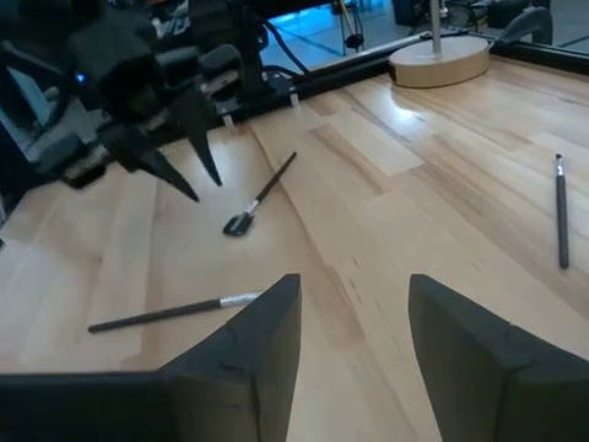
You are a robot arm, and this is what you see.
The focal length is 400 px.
Question: Pixel (223,251) vs pixel (111,66): is the first one nearer the camera? (Y/N)
Answer: N

Question: What's the depth to the dark brush at (265,194)?
Answer: Around 408 mm

Question: What distance is pixel (333,399) from the camera at?
Answer: Around 208 mm

Question: I'm wondering how far pixel (223,251) is from the dark brush at (265,194).
Answer: Around 87 mm

